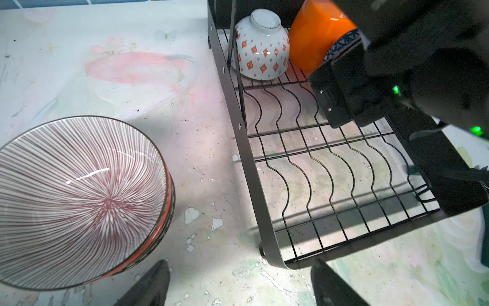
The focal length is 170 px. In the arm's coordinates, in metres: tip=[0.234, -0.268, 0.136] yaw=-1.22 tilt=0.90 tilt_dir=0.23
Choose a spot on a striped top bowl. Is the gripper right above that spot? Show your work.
Striped top bowl: pixel (85, 180)
Where the gripper would land: (220, 258)
Gap right in the image ≈ -0.134 m
Gap up in the image ≈ 0.066 m
Image right, in the arm's axes = (cos(yaw), sin(yaw)) = (cos(-1.22), sin(-1.22)) = (0.344, -0.939)
Image up, in the arm's axes = (-sin(yaw), cos(yaw)) = (0.939, 0.344)
Move = gap right · image right + gap up · image up = -0.134 · (0.344, -0.939) + 0.066 · (0.939, 0.344) = (0.016, 0.149) m
Goal = tip + move = (0.234, -0.268) + (0.016, 0.149) = (0.250, -0.119) m
Length of the move = √(0.016² + 0.149²) = 0.150 m
Lined up (within 0.02 m)? 0.150 ≥ 0.02, so no
